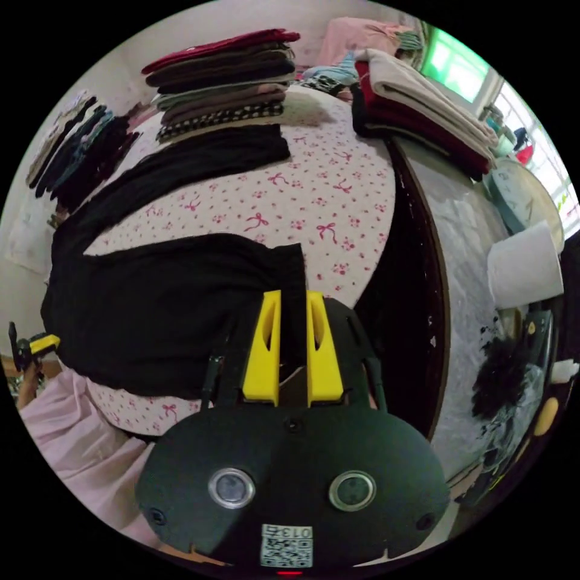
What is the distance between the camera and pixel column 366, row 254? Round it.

about 22 cm

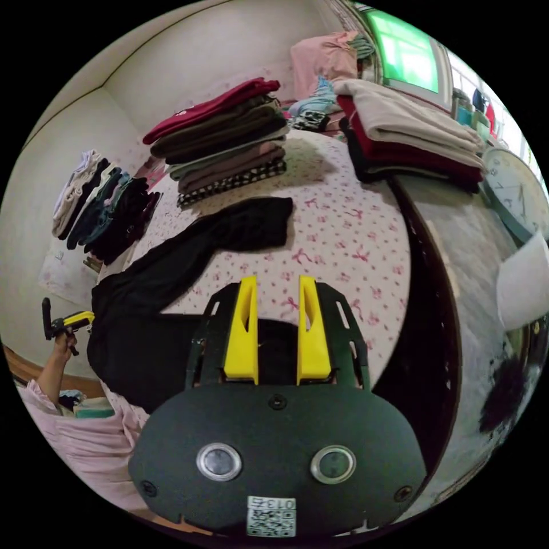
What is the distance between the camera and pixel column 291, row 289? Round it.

about 28 cm

